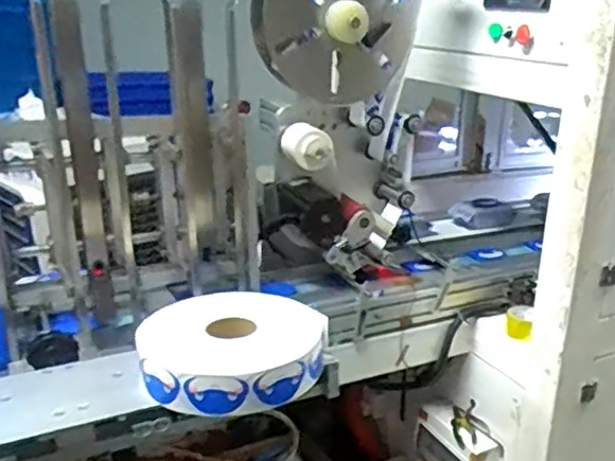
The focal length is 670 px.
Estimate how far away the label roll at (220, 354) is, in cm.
102.5
